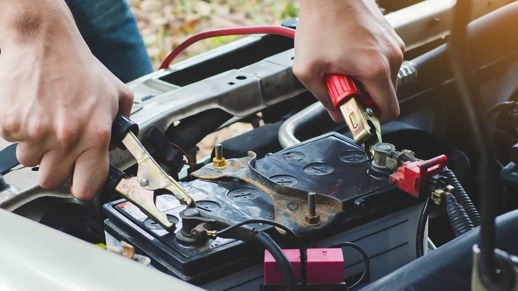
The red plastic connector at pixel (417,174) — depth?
Relative to the camera, the red plastic connector at pixel (417,174) sits at a depth of 0.724 m.
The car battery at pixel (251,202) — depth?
Relative to the camera, the car battery at pixel (251,202) sits at a depth of 0.751 m.
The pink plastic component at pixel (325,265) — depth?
Relative to the camera, the pink plastic component at pixel (325,265) sits at a depth of 0.667 m.
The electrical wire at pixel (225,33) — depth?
Relative to the camera, the electrical wire at pixel (225,33) sits at a depth of 1.104 m.
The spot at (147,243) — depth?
Relative to the camera, the spot at (147,243) sits at a depth of 0.712 m.
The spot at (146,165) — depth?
Relative to the camera, the spot at (146,165) sits at a depth of 0.737 m.
